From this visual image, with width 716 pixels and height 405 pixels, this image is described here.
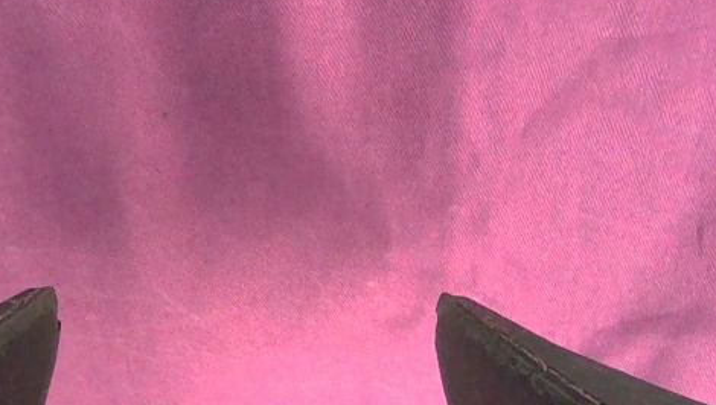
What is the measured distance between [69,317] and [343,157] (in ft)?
0.270

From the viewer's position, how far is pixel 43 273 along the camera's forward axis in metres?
0.156

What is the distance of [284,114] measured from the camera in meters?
0.151

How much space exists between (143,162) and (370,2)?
62 mm

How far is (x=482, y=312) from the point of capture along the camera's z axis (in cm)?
13.2

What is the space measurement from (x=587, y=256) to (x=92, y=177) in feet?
0.415

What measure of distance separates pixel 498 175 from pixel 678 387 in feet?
0.299

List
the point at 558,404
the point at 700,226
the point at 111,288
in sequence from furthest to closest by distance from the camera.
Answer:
1. the point at 700,226
2. the point at 111,288
3. the point at 558,404

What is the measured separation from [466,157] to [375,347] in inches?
2.25

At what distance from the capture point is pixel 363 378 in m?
0.185

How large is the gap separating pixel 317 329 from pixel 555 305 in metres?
0.064

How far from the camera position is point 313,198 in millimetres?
160

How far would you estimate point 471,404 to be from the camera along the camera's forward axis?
129 millimetres

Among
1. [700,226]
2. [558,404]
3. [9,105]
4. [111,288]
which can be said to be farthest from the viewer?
[700,226]

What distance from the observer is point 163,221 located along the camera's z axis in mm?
156

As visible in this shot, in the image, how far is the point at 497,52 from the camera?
0.506 ft

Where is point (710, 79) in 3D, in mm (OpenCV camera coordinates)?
(80, -28, 166)

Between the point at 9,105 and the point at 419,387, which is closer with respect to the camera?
the point at 9,105

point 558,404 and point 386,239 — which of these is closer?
point 558,404

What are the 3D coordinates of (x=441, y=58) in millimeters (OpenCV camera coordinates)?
(18, -32, 153)

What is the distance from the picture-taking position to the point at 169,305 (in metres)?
0.166

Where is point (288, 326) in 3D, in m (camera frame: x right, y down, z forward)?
(-0.019, 0.033, 0.174)

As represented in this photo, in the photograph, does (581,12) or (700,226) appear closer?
(581,12)
